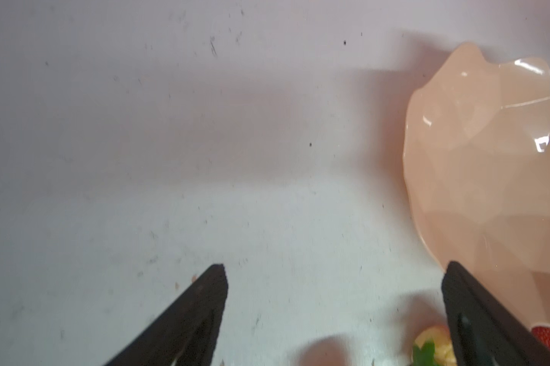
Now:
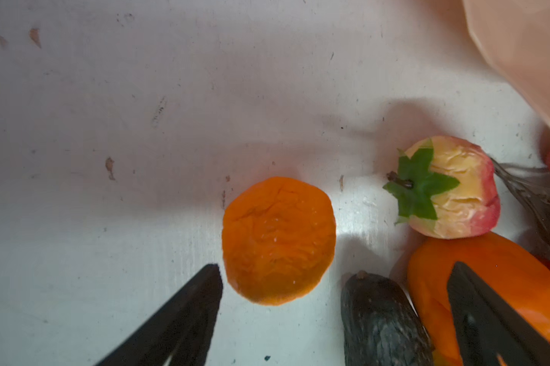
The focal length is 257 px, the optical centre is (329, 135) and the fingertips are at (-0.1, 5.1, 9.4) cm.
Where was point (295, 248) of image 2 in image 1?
out of view
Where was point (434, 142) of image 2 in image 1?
[434, 337]
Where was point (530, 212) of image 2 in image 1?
out of view
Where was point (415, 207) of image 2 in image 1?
out of view
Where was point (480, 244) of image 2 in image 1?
out of view
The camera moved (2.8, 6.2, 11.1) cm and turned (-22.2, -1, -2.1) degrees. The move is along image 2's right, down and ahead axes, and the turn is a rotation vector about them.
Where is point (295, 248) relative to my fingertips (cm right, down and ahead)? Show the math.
Match in image 1: out of view, so can't triangulate
Depth ≈ 10.6 cm
Right of the camera ≈ -1.4 cm
Down from the camera ≈ 4.4 cm
Offset = (right, down, depth) − fingertips = (-1.4, 4.4, 10.6) − (-0.1, 5.1, 9.4) = (-1.3, -0.7, 1.2) cm
Between the fingers? maybe
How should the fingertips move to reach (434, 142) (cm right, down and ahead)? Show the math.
Match in image 1: (434, 337)
Lens distortion: small, but non-square pixels can throw off triangulation
Depth ≈ 13.3 cm
Right of the camera = (x − centre x) × depth / focal length = (434 − 329) × 13.3 / 257 = 5.4 cm
Down from the camera = (y − centre y) × depth / focal length = (142 − 135) × 13.3 / 257 = 0.4 cm
Offset = (right, down, depth) − fingertips = (5.4, 0.4, 13.3) − (-0.1, 5.1, 9.4) = (5.5, -4.7, 3.9) cm
Between the fingers? no
